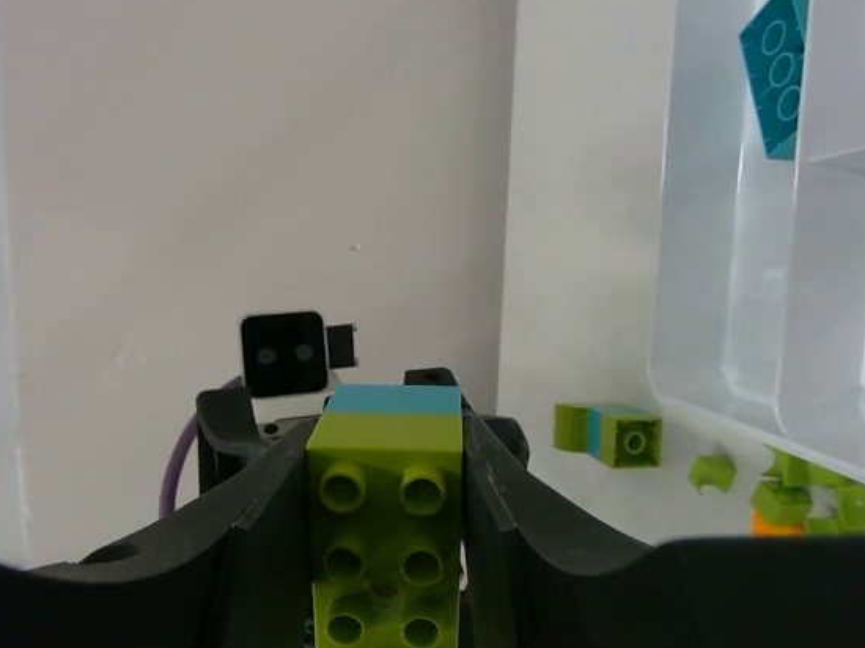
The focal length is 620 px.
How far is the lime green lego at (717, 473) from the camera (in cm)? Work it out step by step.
Real span ≈ 2.2 cm
Opposite edges: (689, 475), (734, 472)
Apparent span = √((734 − 689)² + (475 − 472)²) = 45 px
Depth = focal length × real span ÷ apparent span = 620 × 2.2 ÷ 45 = 30.3 cm
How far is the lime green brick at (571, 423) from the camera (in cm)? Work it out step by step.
Real span ≈ 3.2 cm
Opposite edges: (570, 450), (572, 403)
Apparent span = √((572 − 570)² + (450 − 403)²) = 47 px
Depth = focal length × real span ÷ apparent span = 620 × 3.2 ÷ 47 = 42.2 cm
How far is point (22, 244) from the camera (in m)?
0.671
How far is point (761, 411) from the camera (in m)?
0.275
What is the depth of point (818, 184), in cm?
22.0
